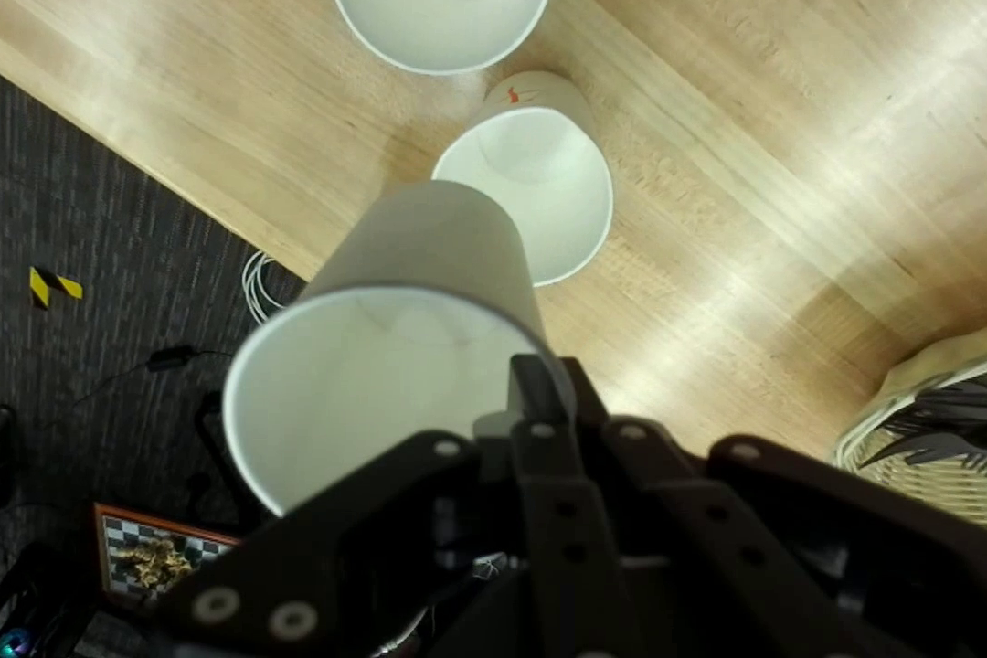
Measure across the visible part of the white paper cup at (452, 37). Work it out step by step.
Physical span ≈ 6.1 cm
Endpoints: (356, 37), (525, 37)
Apparent span = 525 − 356 = 169 px
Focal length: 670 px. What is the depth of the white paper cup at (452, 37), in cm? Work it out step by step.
Depth = focal length × physical span / apparent span = 670 × 6.1 / 169 = 24.2 cm
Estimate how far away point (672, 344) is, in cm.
40.2
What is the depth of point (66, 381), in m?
2.067
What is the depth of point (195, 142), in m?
0.388
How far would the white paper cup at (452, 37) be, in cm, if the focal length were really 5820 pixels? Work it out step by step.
Depth = focal length × physical span / apparent span = 5820 × 6.1 / 169 = 210.1 cm
